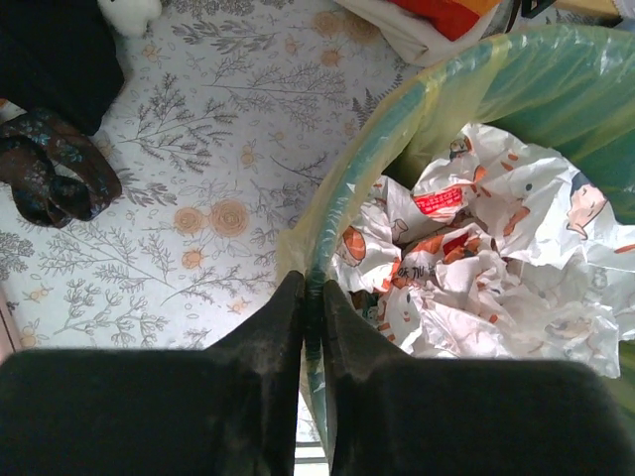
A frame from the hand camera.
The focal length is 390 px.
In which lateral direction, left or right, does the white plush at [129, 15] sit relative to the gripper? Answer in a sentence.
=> Measured against the claw, the white plush at [129, 15] lies left.
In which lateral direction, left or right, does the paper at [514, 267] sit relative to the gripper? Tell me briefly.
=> Measured against the claw, the paper at [514, 267] lies right.
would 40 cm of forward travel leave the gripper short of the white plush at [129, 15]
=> Nope.
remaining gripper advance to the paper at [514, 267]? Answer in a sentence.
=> In the pointing direction, the distance still to close between the jaws and the paper at [514, 267] is 64 mm.
